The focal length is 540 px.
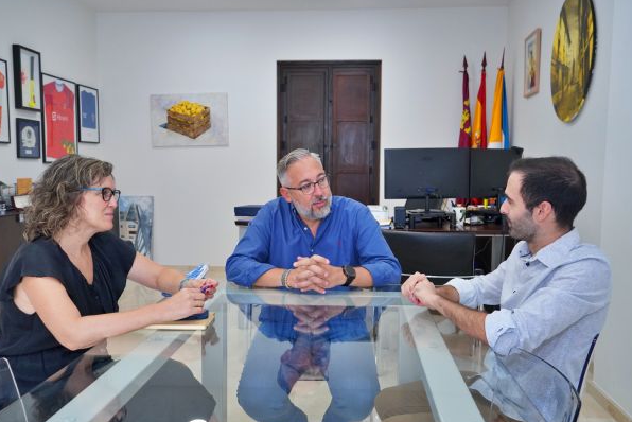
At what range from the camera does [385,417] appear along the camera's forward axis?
1327 millimetres

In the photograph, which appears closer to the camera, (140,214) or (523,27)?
(523,27)

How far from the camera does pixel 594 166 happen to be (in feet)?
10.4

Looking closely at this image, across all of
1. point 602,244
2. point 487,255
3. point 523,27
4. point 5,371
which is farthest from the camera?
point 523,27

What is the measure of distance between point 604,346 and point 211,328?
2.19 meters

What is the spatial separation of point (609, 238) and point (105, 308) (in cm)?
246

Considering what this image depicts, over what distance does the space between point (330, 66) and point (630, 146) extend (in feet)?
13.8

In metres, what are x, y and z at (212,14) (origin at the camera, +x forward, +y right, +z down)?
(6.30, -1.21, -2.31)

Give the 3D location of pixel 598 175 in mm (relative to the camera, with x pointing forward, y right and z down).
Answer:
(3097, 1618, -203)

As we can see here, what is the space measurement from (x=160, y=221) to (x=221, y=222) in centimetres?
77

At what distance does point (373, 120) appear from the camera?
6.39 metres

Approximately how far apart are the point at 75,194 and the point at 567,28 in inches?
139

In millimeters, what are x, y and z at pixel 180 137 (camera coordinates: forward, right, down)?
(6454, -1633, -890)

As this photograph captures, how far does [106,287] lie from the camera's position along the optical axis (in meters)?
1.79

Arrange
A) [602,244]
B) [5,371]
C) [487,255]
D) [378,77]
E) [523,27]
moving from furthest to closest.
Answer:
1. [378,77]
2. [523,27]
3. [487,255]
4. [602,244]
5. [5,371]

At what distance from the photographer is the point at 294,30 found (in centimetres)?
625

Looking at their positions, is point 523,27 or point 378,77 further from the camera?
point 378,77

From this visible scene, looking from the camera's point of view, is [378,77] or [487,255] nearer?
[487,255]

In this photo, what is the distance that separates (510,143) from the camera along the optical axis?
5.78 meters

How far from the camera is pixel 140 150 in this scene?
21.4 feet

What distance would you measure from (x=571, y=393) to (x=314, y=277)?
1.11 metres

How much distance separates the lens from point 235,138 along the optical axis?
6.44 metres

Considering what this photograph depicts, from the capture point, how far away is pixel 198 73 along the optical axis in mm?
6372
